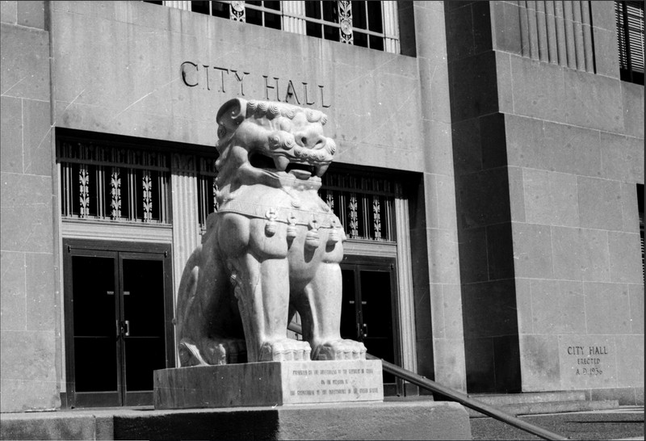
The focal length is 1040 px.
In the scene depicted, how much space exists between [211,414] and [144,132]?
701 centimetres

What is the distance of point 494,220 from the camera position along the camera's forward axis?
16625 millimetres

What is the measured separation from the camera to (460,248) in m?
17.1

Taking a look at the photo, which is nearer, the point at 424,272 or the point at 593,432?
the point at 593,432

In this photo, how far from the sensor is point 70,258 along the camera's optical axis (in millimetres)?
13664

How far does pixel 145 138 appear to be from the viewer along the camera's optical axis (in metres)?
13.9

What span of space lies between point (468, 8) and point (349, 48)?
2.44 m

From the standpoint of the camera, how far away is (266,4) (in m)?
15.9

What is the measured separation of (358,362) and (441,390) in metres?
1.39

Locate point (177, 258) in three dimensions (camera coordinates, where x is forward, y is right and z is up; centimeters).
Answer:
(1440, -202, -53)

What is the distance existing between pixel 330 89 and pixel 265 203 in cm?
783

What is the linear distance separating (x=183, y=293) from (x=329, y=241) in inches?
53.9

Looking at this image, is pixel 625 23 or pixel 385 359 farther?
pixel 625 23

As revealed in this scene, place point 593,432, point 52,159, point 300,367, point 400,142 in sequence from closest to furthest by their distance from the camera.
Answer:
1. point 300,367
2. point 593,432
3. point 52,159
4. point 400,142

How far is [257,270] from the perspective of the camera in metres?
8.02

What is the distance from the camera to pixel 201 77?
47.4ft

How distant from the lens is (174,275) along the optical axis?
14.4m

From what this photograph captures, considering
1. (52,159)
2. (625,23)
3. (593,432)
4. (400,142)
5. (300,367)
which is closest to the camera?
(300,367)

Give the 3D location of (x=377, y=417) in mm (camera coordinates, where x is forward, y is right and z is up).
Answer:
(7414, 389, -1402)

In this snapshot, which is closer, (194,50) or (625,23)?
(194,50)

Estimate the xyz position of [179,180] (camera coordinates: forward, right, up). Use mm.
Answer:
(14555, -2006, 559)

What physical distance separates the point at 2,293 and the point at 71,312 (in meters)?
1.38

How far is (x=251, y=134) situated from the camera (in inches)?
327
